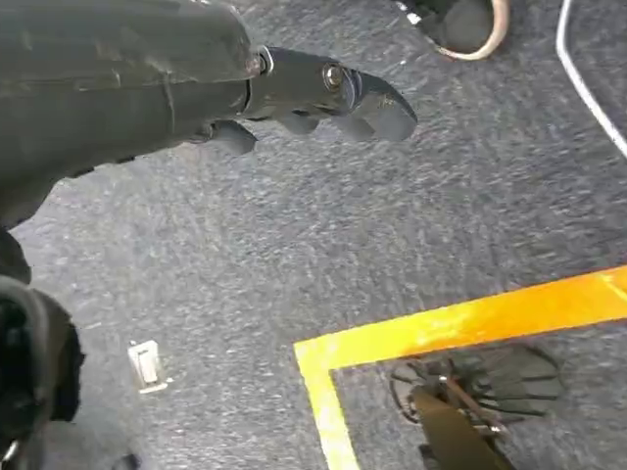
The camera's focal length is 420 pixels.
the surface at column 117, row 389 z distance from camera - 97.8 cm
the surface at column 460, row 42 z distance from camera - 47.4 cm
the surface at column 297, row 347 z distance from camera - 68.4 cm
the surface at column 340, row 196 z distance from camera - 61.6 cm
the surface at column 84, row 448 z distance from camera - 107.3 cm
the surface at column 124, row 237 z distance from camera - 90.5 cm
